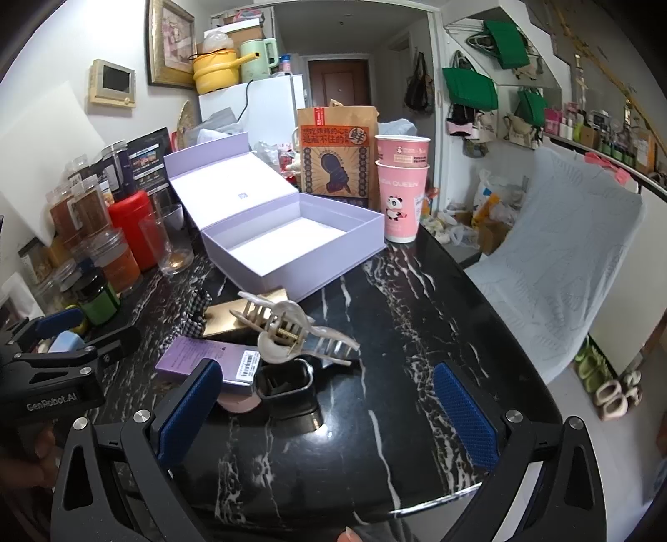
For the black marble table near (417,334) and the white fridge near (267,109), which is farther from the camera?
white fridge
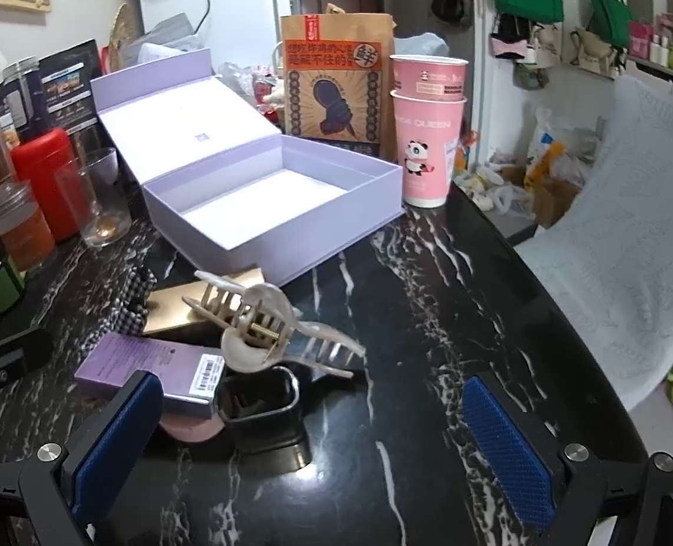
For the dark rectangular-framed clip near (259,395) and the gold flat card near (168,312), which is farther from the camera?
gold flat card
